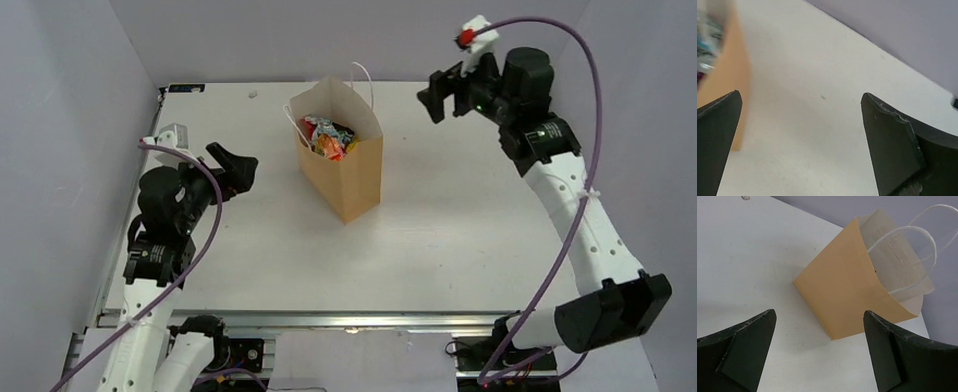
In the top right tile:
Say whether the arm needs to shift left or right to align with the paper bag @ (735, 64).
From what I can see, left.

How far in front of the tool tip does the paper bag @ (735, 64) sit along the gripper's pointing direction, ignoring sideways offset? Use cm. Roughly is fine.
15 cm forward.

